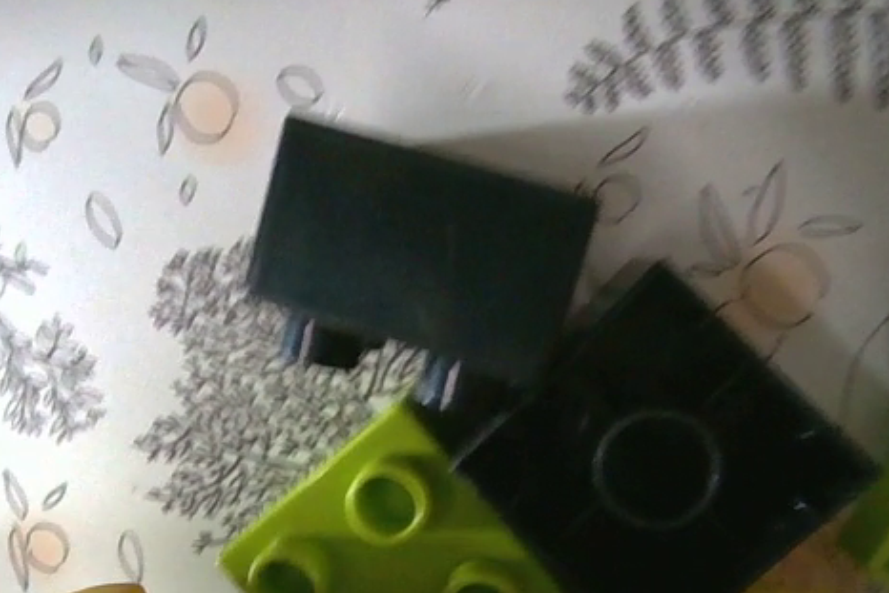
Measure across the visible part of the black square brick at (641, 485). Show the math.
Physical size ~ 3.2 cm
Edges: (556, 575), (761, 360)
Size in pixels = sqrt((761 - 556)**2 + (575 - 360)**2) = 297 px
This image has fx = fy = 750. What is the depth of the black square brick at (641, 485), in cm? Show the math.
Distance = focal length * physical size / size in pixels = 750 * 3.2 / 297 = 8.1 cm
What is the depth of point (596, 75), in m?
0.097
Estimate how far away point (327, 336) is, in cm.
7.6
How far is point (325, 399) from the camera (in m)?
0.106
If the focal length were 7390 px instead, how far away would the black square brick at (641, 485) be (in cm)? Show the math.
Distance = focal length * physical size / size in pixels = 7390 * 3.2 / 297 = 79.6 cm
